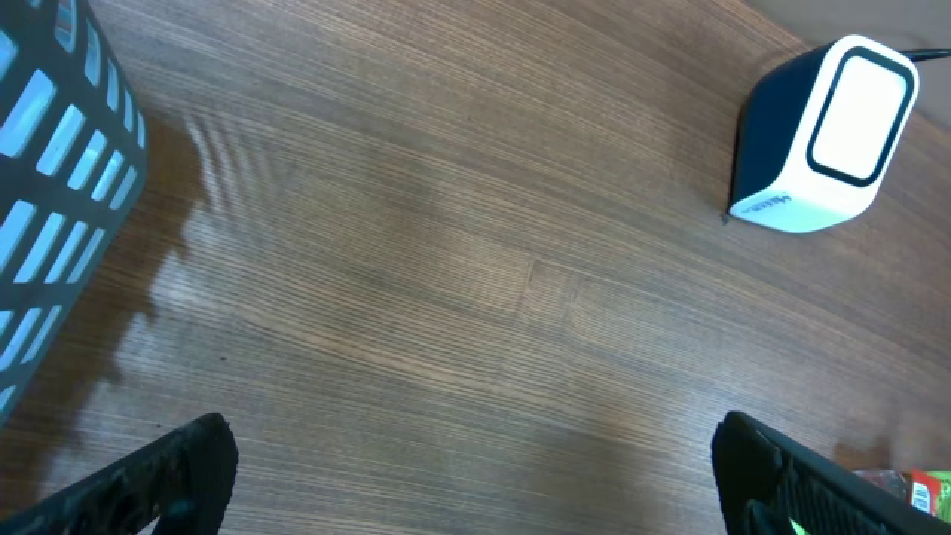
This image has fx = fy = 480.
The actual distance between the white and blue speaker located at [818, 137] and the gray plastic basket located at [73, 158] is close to 17 in.
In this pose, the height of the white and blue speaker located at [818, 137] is 3 in.
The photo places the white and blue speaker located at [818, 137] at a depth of 13 in.
